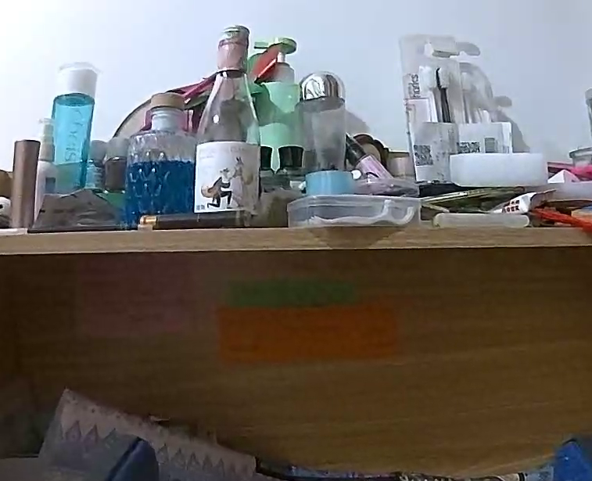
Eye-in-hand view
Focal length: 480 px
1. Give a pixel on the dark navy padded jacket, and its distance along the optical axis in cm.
not in frame
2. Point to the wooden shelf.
[324, 241]
